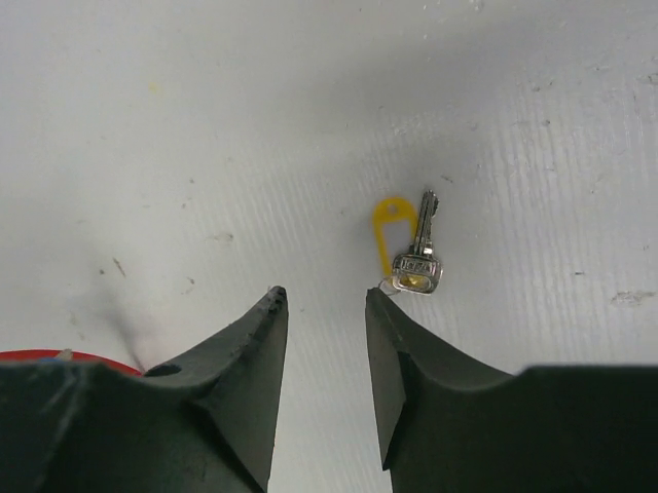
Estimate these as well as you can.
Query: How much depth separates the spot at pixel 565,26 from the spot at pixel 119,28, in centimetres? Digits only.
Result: 5.9
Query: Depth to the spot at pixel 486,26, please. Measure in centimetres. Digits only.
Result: 17.2
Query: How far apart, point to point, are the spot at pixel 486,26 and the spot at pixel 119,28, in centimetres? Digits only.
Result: 19.5
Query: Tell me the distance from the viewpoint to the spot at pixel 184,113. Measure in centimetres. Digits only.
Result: 22.4
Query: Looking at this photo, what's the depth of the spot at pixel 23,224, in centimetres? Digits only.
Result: 28.2
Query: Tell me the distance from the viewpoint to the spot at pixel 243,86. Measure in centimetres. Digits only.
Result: 21.0
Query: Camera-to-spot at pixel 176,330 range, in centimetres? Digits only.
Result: 26.4
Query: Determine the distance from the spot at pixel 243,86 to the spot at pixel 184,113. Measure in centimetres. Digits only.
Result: 4.0
